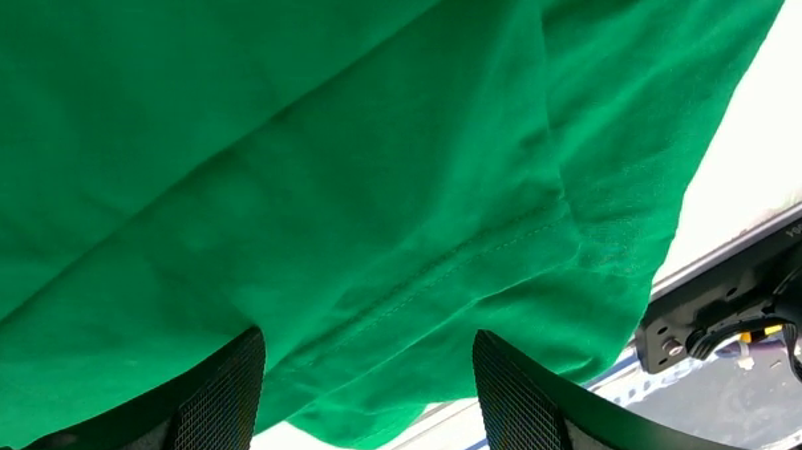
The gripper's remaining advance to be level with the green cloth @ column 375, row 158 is 17 millimeters.
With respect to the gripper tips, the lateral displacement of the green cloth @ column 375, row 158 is 3 millimeters to the right.
